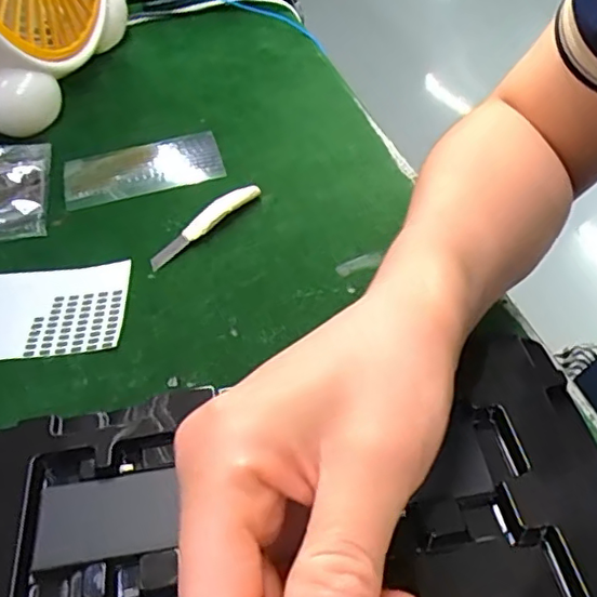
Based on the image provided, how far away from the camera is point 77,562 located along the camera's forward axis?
0.250 meters

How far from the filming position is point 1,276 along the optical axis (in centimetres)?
37.2

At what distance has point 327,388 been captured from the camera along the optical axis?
0.541 feet

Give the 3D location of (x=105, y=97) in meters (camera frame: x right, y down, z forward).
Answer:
(-0.155, -0.161, 0.506)

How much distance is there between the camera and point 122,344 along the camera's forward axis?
1.089 ft

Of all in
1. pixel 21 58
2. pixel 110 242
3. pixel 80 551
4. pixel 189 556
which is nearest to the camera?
pixel 189 556

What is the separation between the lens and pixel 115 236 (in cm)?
38.8

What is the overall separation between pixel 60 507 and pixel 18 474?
2.5cm

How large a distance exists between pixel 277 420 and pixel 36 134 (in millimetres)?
401

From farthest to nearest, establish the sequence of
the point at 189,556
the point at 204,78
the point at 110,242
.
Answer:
the point at 204,78
the point at 110,242
the point at 189,556

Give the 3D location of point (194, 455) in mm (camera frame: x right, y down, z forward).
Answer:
(-26, 39, 154)

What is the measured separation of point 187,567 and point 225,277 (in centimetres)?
23.1

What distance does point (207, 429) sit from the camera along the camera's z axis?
0.157 m

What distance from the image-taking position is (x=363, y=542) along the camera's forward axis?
0.149m

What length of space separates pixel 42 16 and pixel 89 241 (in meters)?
0.264

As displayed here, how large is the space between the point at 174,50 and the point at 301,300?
1.111ft

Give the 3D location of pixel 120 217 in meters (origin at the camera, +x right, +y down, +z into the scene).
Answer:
(-0.115, -0.052, 0.406)

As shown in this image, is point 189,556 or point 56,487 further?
point 56,487

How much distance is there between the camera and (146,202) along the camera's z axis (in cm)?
41.6

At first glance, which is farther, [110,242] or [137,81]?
[137,81]

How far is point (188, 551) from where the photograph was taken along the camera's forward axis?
0.145 metres

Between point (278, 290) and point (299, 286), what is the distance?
0.012 m

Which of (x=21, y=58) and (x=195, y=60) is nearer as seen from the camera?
(x=21, y=58)
